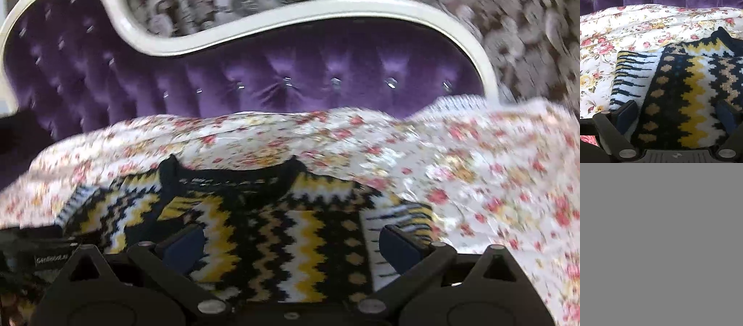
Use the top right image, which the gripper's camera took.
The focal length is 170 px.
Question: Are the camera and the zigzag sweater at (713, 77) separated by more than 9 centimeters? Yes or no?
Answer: yes

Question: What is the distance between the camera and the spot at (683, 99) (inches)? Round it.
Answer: 6 inches

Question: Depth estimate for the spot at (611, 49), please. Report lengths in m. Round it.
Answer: 0.24 meters

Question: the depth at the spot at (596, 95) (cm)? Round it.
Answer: 18 centimeters

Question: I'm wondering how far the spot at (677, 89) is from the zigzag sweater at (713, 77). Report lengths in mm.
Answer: 38 millimeters

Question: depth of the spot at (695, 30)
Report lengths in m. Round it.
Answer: 0.27 meters

